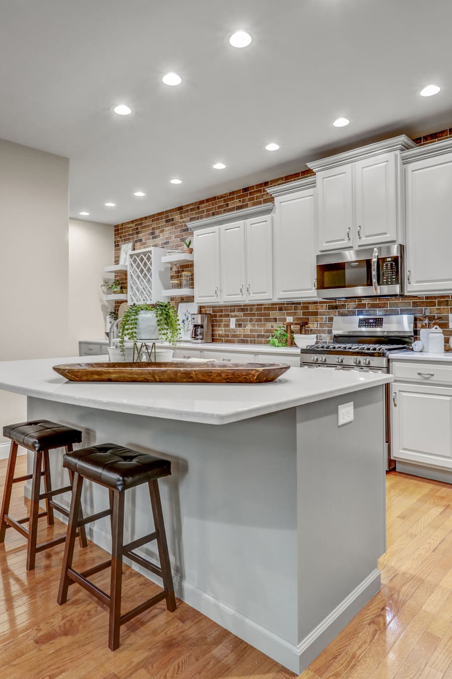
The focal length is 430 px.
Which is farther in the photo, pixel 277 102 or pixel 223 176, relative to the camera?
pixel 223 176

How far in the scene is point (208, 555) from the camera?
168 centimetres

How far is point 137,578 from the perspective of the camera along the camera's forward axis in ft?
6.40

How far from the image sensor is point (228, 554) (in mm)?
1599

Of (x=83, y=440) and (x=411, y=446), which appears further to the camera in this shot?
(x=411, y=446)

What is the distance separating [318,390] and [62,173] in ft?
11.9

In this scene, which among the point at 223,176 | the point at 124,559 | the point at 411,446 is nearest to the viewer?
the point at 124,559

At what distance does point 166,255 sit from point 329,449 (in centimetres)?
450

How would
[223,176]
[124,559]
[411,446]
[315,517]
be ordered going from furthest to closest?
[223,176], [411,446], [124,559], [315,517]

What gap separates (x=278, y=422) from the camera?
56.5 inches

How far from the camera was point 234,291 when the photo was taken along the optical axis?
4.66m

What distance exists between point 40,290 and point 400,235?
3.17 metres

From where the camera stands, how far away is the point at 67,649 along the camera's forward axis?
4.95ft

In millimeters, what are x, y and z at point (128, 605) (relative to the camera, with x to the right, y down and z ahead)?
(-398, 1085, 1742)

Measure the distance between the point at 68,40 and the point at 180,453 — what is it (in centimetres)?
232

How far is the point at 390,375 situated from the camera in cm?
182

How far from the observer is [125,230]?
6480 mm

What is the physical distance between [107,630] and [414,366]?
8.25 feet

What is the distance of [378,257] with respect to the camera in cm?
344

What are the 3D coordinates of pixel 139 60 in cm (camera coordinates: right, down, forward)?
(-52, -166, 254)

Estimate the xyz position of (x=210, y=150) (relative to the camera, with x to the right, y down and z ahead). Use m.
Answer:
(-0.14, -1.69, 3.83)

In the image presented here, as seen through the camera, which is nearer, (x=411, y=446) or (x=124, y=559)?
(x=124, y=559)

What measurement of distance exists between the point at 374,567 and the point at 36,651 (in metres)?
1.35
